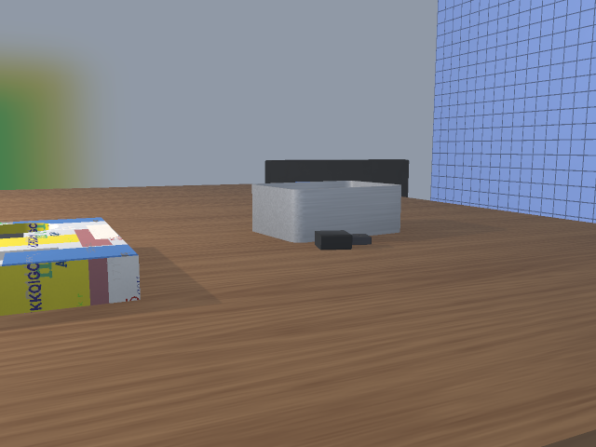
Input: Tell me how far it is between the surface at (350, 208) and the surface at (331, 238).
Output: 2in
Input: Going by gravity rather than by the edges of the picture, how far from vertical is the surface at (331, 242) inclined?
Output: 0 degrees
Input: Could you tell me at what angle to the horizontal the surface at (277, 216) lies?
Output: 90 degrees
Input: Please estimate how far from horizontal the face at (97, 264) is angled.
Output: 89 degrees
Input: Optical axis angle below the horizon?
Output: 8 degrees
